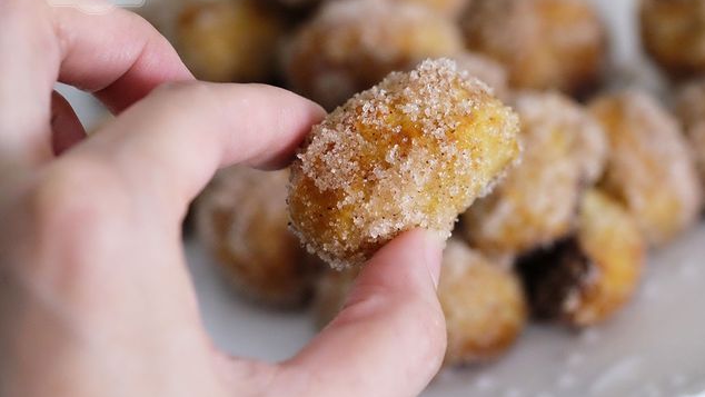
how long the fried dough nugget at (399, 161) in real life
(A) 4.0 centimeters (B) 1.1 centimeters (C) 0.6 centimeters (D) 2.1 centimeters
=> (A)
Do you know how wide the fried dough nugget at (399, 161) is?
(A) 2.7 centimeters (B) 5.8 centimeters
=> (A)
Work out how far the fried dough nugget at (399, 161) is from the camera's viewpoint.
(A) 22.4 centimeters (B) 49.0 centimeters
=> (A)
